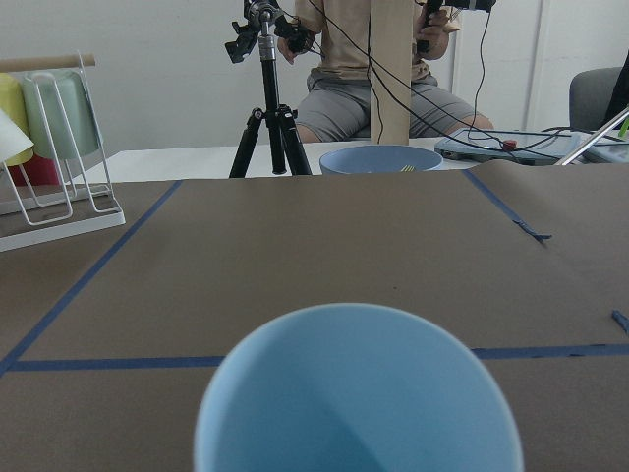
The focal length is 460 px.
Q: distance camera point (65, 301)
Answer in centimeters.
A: 36.3 centimeters.
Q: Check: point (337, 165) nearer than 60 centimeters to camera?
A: No.
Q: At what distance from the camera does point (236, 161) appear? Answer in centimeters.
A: 70.4 centimeters.
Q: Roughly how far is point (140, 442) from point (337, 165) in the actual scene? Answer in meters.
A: 0.613 meters.
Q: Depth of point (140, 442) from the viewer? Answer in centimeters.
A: 23.4 centimeters.
